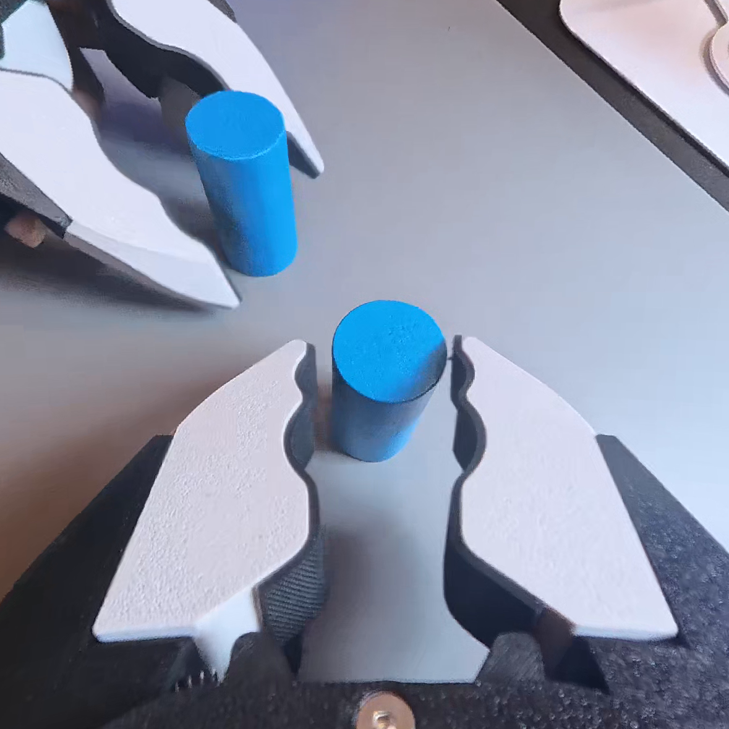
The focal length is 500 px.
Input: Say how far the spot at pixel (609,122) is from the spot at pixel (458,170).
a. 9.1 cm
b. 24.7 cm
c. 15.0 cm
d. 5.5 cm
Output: a
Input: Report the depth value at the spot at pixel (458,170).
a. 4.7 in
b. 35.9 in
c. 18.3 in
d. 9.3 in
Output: d
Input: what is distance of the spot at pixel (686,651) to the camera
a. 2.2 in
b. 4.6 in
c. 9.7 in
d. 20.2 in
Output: a
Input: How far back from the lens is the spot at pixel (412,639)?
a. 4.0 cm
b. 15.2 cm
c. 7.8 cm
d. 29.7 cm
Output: b
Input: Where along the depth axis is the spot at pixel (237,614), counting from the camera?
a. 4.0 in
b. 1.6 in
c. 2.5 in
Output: c
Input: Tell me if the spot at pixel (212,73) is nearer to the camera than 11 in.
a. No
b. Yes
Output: b
